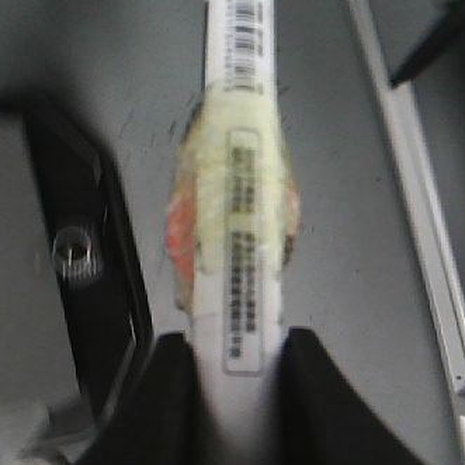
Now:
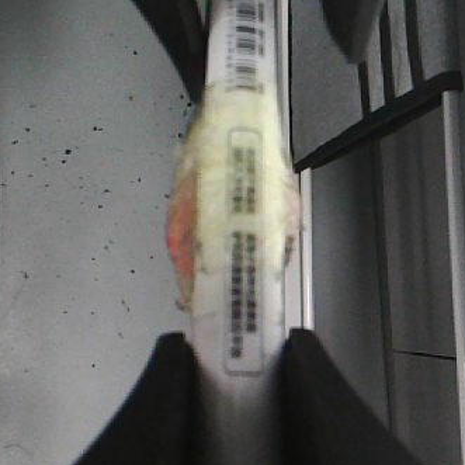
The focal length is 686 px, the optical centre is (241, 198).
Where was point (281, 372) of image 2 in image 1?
on the gripper
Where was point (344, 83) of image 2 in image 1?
out of view
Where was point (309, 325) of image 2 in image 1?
[441, 238]
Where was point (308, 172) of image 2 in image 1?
[407, 85]
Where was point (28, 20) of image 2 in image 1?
[106, 8]
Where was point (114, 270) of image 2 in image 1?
hidden
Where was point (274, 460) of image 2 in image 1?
on the gripper
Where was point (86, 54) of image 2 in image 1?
[167, 26]
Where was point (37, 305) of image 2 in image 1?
hidden
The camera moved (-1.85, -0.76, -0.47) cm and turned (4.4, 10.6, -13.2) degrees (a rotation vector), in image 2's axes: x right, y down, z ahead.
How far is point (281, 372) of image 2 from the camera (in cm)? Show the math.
Match in image 1: it moves with the camera, so can't triangulate
Estimated depth ≈ 10.1 cm
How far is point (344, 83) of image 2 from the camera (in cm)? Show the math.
Match in image 1: out of view, so can't triangulate
Estimated depth ≈ 55.1 cm
